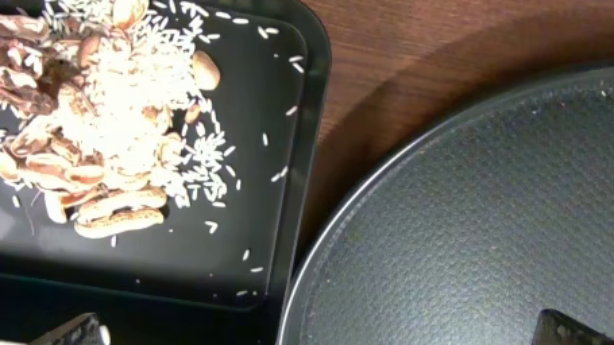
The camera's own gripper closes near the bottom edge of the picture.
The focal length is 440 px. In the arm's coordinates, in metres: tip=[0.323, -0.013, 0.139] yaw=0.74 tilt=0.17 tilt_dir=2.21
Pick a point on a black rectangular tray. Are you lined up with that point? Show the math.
Black rectangular tray: pixel (170, 287)
Going straight down, the gripper lands at: (317, 165)
Offset right in the image ≈ -0.086 m
Offset up in the image ≈ -0.075 m
Image right, in the arm's axes = (cos(yaw), sin(yaw)) = (cos(0.74), sin(0.74)) = (0.738, 0.674)
Image up, in the arm's axes = (-sin(yaw), cos(yaw)) = (-0.674, 0.738)
Move = offset right · image right + offset up · image up = -0.086 · (0.738, 0.674) + (-0.075) · (-0.674, 0.738) = (-0.013, -0.113) m
Target = tip + move = (0.323, -0.013) + (-0.013, -0.113) = (0.310, -0.126) m
Length of the move = √((-0.013)² + (-0.113)²) = 0.114 m
Lined up (within 0.02 m)? 0.114 ≥ 0.02, so no
